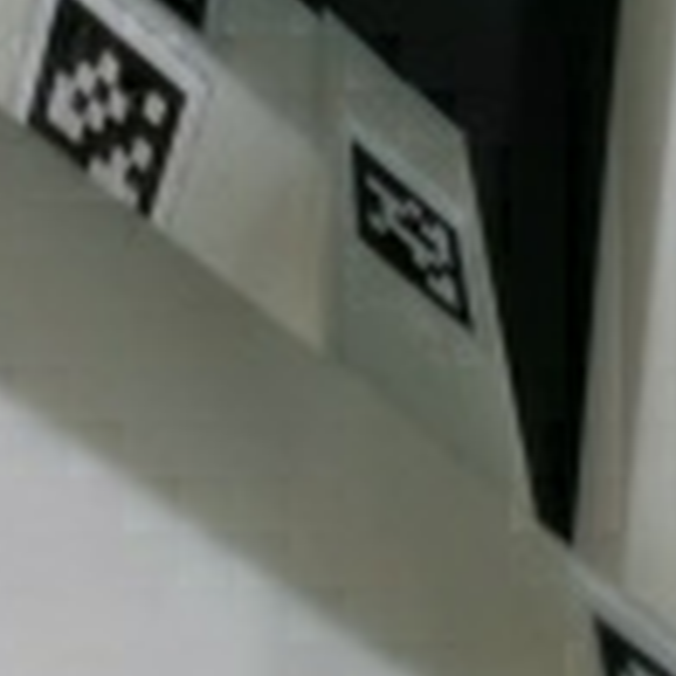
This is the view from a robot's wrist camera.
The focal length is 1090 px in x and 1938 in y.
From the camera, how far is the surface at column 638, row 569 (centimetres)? 19.4 cm.
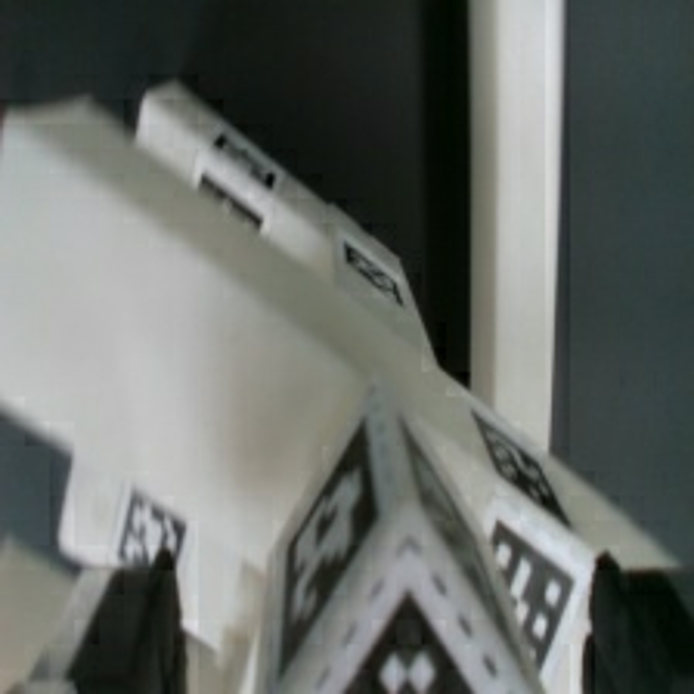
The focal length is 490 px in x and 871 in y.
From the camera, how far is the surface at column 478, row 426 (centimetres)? 11.4 cm.
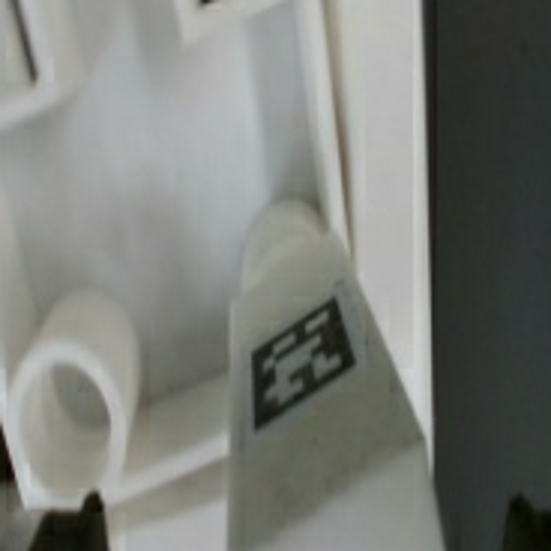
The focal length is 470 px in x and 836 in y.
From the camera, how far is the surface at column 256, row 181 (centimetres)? 15.4 cm.
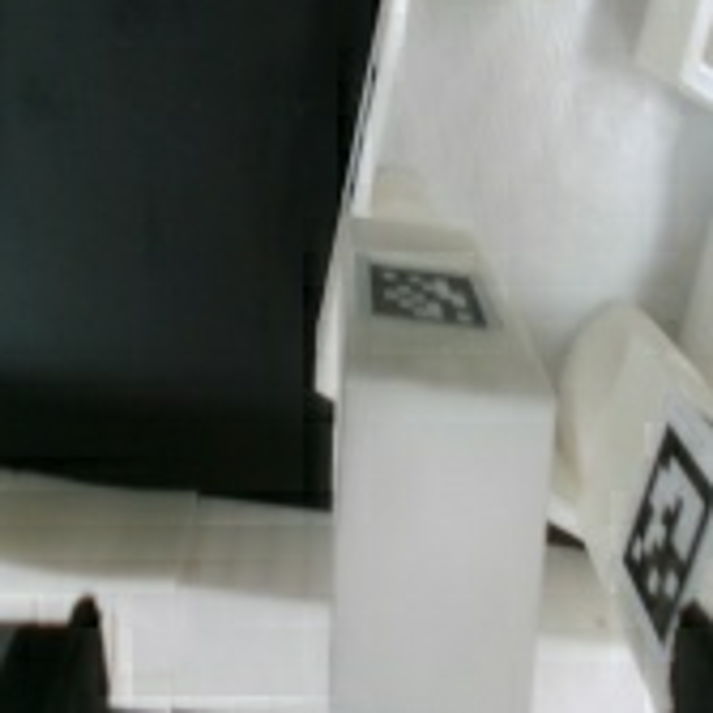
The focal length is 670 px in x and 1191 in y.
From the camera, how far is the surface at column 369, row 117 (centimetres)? 15.6 cm.
